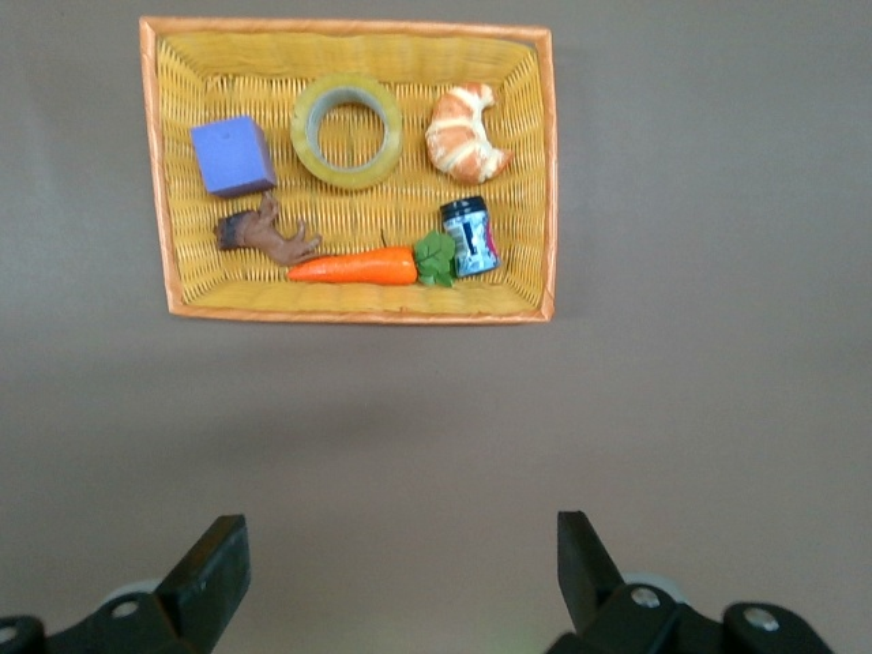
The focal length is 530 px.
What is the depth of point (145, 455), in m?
0.607
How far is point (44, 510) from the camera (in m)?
0.610
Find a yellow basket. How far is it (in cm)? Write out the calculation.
Pixel: (210, 68)
Opposite edges: (151, 168), (557, 174)
Size in pixels = sqrt((557 - 151)^2 + (174 - 168)^2) = 406 px
Real size: about 39.6 cm
Distance from the camera = focal length * real size / size in pixels = 530 * 39.6 / 406 = 51.7 cm
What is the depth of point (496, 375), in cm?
61.2
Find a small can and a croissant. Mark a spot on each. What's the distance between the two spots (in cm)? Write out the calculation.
Small can: pixel (465, 217), depth: about 54.5 cm
Croissant: pixel (461, 150), depth: about 53.5 cm
Offset across the image: about 6.6 cm
Depth offset = 54.5 - 53.5 = 1.0 cm
Total distance = sqrt(offset across the image^2 + depth offset^2) = sqrt(6.6^2 + 1.0^2) = 6.7 cm
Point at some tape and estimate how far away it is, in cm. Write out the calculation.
Pixel: (331, 91)
Opposite edges: (346, 74), (346, 188)
Size in pixels = 188 - 74 = 114 px
Real size: about 11.1 cm
Distance from the camera = focal length * real size / size in pixels = 530 * 11.1 / 114 = 51.6 cm
